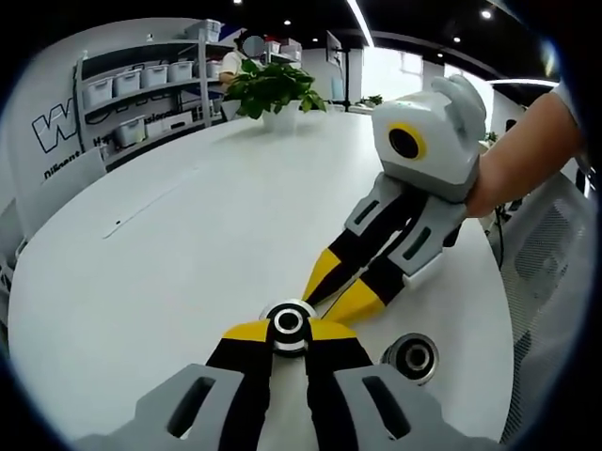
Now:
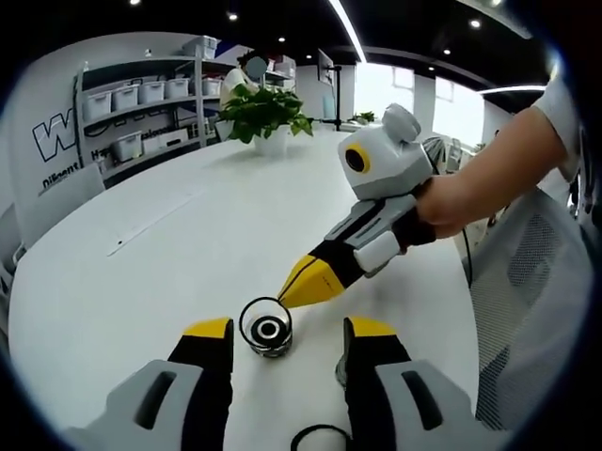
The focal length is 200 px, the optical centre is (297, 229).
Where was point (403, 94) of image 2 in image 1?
[410, 79]
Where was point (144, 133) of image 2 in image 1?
[147, 118]
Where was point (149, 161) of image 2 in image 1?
[152, 144]
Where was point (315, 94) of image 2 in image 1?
[323, 75]
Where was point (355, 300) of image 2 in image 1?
hidden
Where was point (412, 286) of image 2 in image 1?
[447, 269]
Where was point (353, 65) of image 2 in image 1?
[360, 49]
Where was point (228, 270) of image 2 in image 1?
[239, 249]
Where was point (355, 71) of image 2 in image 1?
[362, 55]
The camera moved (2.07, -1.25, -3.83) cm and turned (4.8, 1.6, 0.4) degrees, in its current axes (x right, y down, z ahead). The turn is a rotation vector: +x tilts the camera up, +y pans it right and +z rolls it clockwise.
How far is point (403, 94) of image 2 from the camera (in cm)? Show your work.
In image 1: (410, 79)
Lens distortion: too large to triangulate
Depth by eye ≈ 385.8 cm
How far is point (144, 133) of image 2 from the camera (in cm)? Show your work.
In image 1: (147, 118)
Lens distortion: too large to triangulate
Depth by eye ≈ 174.3 cm
